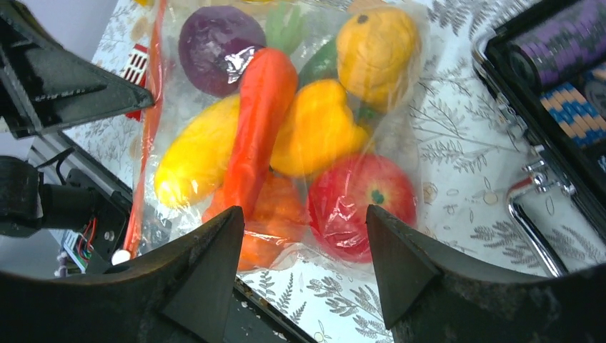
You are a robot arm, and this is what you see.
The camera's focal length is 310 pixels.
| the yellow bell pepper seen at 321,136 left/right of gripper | Right |
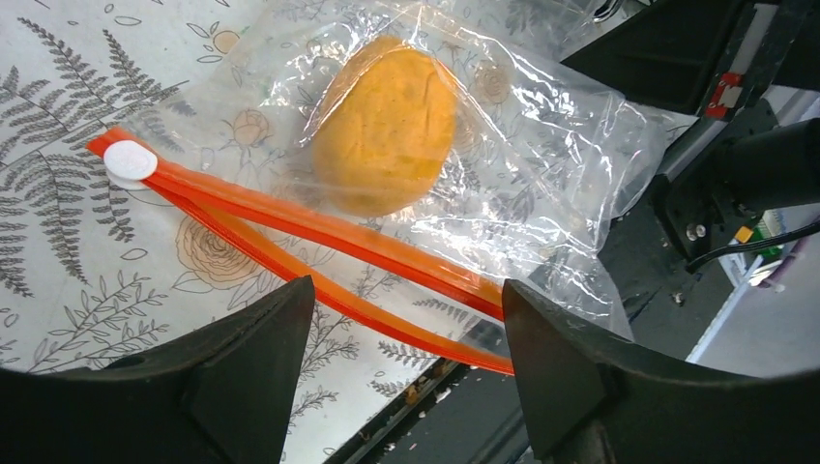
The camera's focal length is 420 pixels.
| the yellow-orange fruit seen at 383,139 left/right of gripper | Left |
